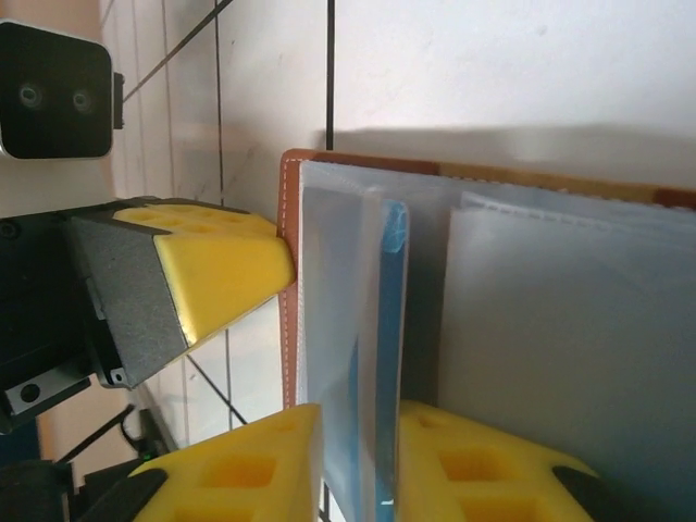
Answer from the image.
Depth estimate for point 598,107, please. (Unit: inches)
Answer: around 2.7 in
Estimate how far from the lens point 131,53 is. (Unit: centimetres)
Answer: around 37.6 cm
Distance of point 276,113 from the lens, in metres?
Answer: around 0.159 m
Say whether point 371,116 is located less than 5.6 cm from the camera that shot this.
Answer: no
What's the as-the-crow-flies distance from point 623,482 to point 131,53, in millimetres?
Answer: around 447 mm
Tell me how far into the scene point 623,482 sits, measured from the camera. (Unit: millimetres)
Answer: around 68 mm
